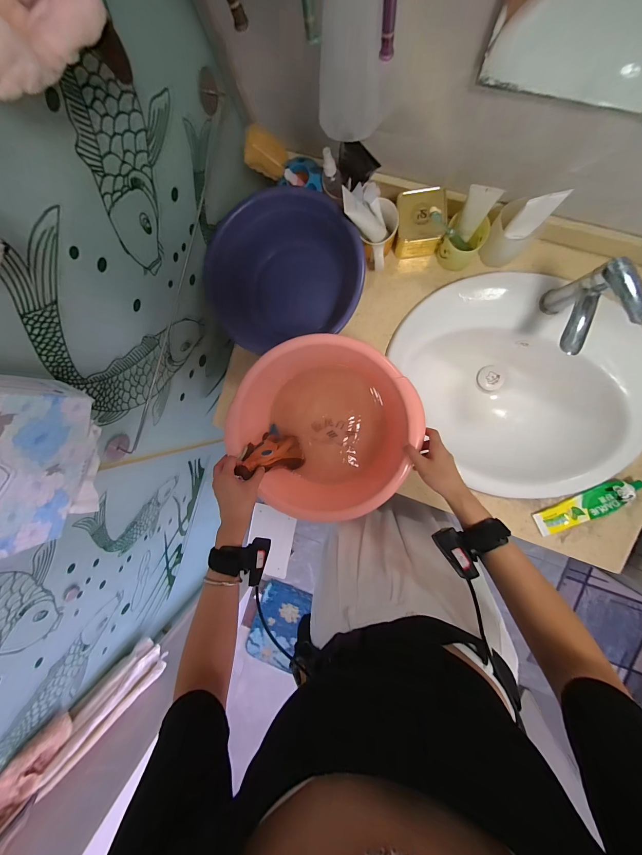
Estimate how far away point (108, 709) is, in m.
0.71
